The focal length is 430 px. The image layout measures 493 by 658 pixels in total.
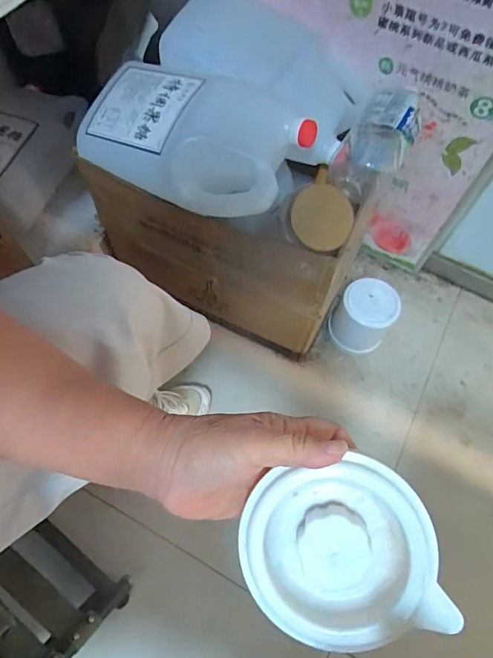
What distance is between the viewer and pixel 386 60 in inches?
28.22

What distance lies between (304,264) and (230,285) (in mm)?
181

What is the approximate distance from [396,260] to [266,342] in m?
0.373

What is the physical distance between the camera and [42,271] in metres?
0.357

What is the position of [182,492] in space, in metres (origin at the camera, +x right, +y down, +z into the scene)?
(-0.039, 0.099, 0.261)

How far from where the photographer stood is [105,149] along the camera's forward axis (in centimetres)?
63.9

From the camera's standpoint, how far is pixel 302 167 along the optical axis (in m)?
0.739

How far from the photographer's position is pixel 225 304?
829 mm

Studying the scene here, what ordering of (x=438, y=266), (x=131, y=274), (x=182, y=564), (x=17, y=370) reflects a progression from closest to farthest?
(x=17, y=370) → (x=131, y=274) → (x=182, y=564) → (x=438, y=266)

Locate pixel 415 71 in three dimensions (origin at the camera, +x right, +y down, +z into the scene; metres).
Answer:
(0.278, -0.423, 0.707)

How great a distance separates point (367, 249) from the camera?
3.368ft

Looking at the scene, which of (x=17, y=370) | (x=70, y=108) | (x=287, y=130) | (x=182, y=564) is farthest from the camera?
(x=70, y=108)

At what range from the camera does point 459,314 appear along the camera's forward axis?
0.985m

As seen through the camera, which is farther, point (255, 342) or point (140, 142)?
point (255, 342)

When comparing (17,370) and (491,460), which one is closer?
(17,370)

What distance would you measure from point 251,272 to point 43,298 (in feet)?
1.258

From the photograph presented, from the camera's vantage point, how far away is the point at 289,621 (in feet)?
0.838

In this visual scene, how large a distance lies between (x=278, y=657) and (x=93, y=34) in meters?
1.187

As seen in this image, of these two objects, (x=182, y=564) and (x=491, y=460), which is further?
(x=491, y=460)

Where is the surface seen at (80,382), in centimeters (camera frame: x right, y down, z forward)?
(-11.1, 3.6, 28.8)

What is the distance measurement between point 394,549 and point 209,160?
1.662 feet

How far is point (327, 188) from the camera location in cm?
58.5

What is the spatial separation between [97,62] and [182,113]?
45.2cm
